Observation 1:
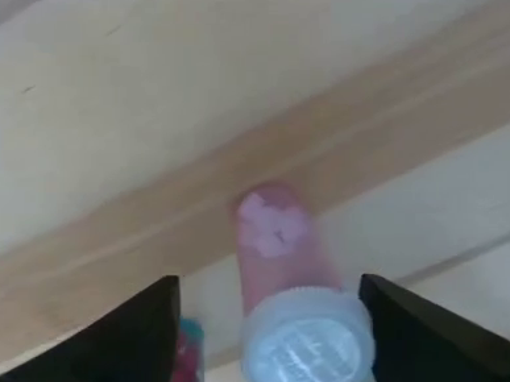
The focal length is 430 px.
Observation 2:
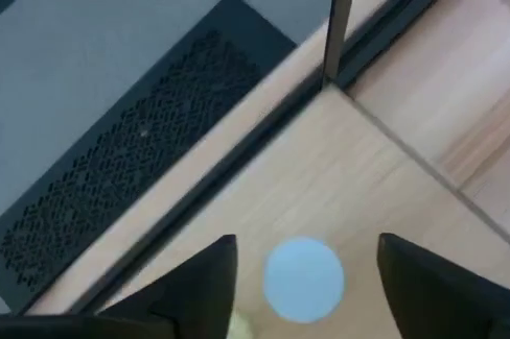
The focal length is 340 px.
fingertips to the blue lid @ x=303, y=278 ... Left: 0.1cm, down: 0.7cm and back: 0.5cm
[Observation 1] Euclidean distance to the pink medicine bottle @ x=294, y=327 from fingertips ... 3.4cm
